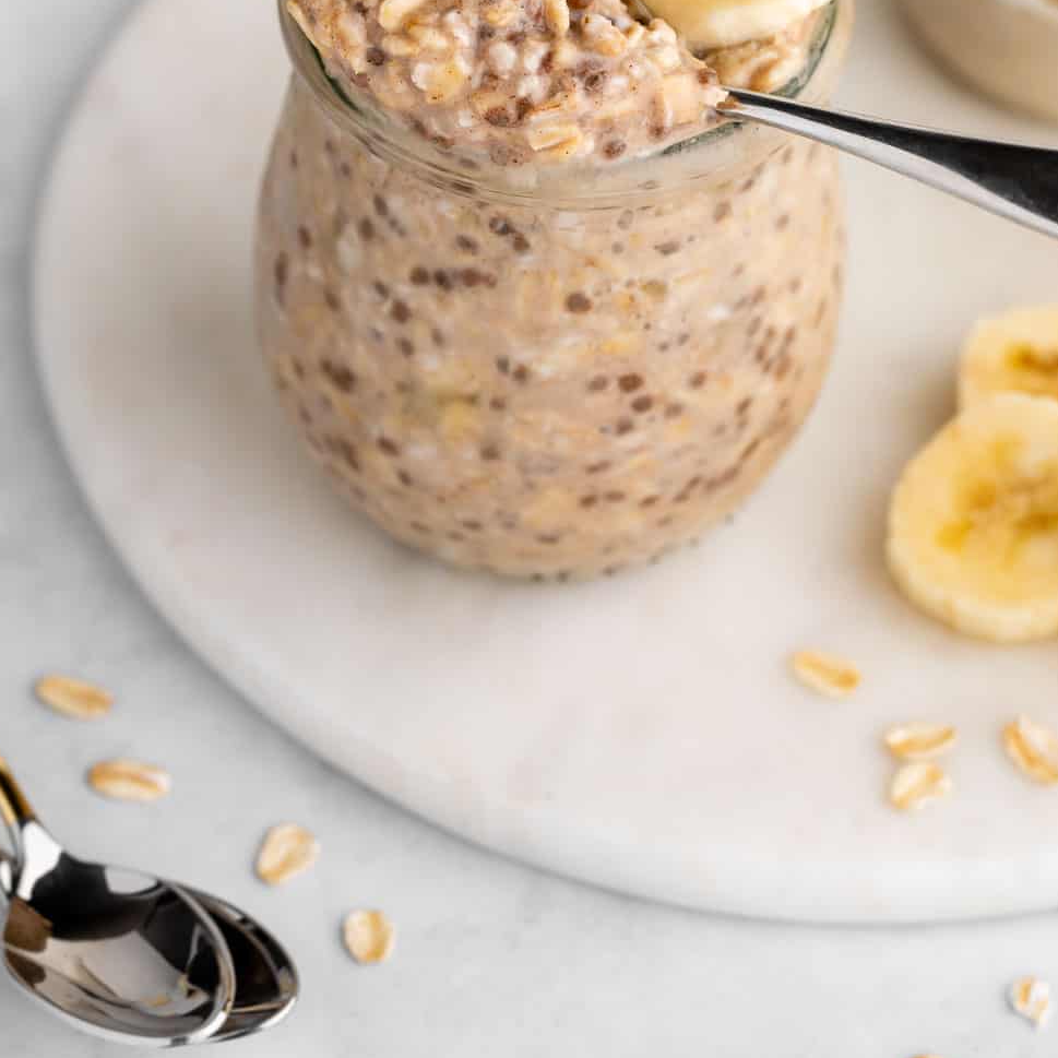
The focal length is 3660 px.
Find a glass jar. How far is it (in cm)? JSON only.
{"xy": [546, 322], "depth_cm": 45.4}
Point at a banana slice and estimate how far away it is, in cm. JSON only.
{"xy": [999, 521], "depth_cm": 49.7}
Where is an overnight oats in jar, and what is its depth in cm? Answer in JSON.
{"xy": [557, 157], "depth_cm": 42.7}
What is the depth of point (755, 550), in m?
0.51
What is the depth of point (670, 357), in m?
0.46
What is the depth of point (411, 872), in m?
0.48
